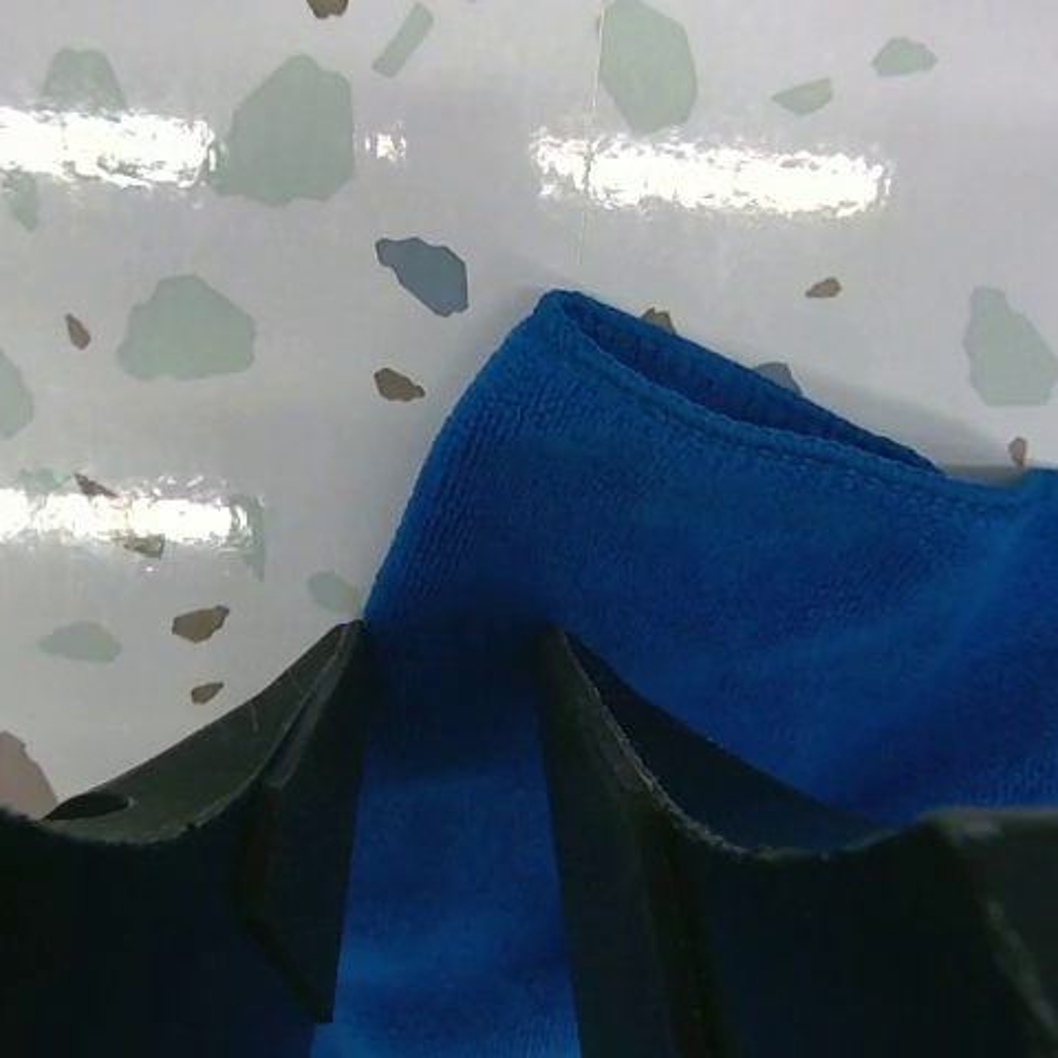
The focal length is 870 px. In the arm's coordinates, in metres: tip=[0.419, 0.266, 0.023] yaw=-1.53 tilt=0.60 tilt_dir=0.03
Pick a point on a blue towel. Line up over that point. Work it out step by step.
Blue towel: at (909, 638)
Going straight down, the gripper lands at: (450, 646)
Offset right in the image ≈ 0.078 m
Offset up in the image ≈ 0.003 m
Image right, in the arm's axes = (cos(yaw), sin(yaw)) = (cos(-1.53), sin(-1.53)) = (0.041, -0.999)
Image up, in the arm's axes = (-sin(yaw), cos(yaw)) = (0.999, 0.041)
Move = offset right * image right + offset up * image up = 0.078 * (0.041, -0.999) + 0.003 * (0.999, 0.041) = (0.006, -0.078) m
Target = tip + move = (0.419, 0.266) + (0.006, -0.078) = (0.425, 0.188) m
Distance to move = sqrt(0.006^2 + (-0.078)^2) = 0.078 m
Lined up to begin with (within 0.02 m)? 0.078 >= 0.02, so no
